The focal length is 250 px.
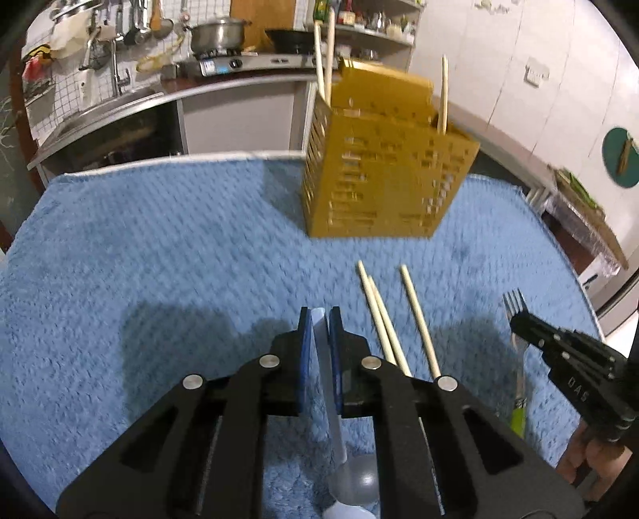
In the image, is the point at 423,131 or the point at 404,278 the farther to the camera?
the point at 404,278

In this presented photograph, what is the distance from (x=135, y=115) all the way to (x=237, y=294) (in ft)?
2.962

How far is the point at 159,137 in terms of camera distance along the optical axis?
74.7 cm

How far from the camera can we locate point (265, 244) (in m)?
0.230

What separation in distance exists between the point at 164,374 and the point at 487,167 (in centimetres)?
119.0

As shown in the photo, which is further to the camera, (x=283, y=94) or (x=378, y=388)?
(x=283, y=94)

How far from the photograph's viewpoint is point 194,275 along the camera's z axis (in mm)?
196

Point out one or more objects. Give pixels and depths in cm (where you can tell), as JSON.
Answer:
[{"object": "yellow slotted holder", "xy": [383, 180], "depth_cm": 20.3}, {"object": "grey spoon", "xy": [356, 475]}]

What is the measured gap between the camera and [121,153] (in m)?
0.695

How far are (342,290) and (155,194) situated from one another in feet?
0.834

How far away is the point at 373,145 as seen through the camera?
174 millimetres

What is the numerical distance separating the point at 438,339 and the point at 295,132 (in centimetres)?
121.6

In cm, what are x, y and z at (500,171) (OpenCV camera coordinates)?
(76.6, -35.1, 79.2)

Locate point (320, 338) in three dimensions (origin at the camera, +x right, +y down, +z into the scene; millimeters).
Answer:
(1, 41, 117)

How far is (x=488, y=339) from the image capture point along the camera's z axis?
19.4 cm

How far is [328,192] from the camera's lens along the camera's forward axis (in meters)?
0.205

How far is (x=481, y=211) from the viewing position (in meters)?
0.346
